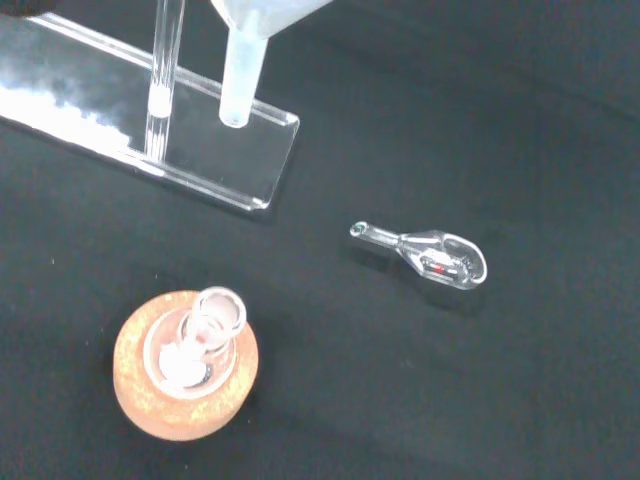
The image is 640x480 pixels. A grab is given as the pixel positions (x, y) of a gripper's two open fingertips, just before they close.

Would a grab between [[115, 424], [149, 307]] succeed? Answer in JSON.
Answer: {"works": false, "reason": "slips"}

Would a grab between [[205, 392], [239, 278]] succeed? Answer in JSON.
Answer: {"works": true}

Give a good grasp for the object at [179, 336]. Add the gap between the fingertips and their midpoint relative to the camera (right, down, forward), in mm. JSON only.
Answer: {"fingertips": [[127, 282], [282, 351]], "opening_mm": 90, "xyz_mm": [-63, 41, 328]}

